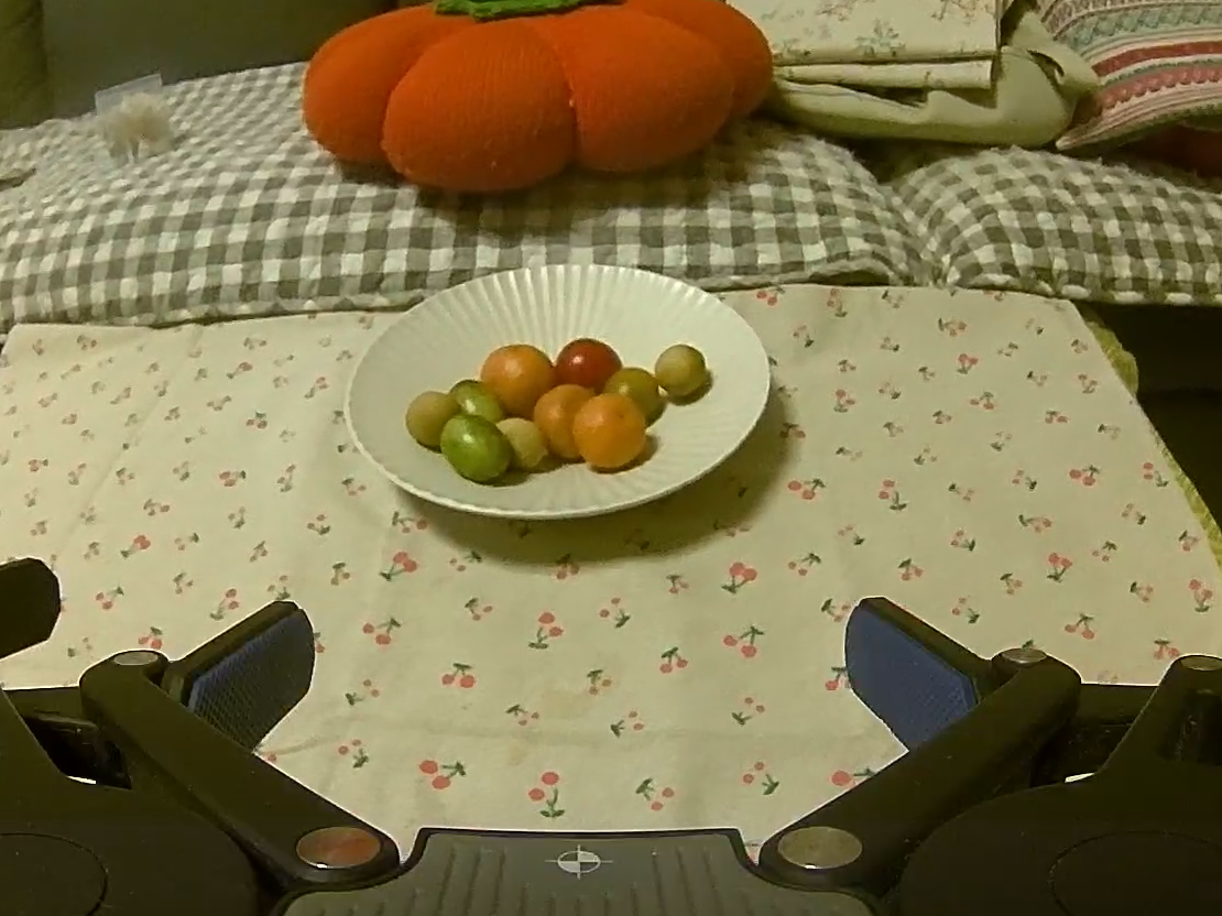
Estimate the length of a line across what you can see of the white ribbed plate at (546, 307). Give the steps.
Physical span ≈ 21.1 cm
Edges: (349, 391), (767, 391)
Apparent span = 767 − 349 = 418 px
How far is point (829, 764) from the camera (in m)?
0.27
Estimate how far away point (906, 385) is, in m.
0.45
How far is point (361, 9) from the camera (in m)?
0.94
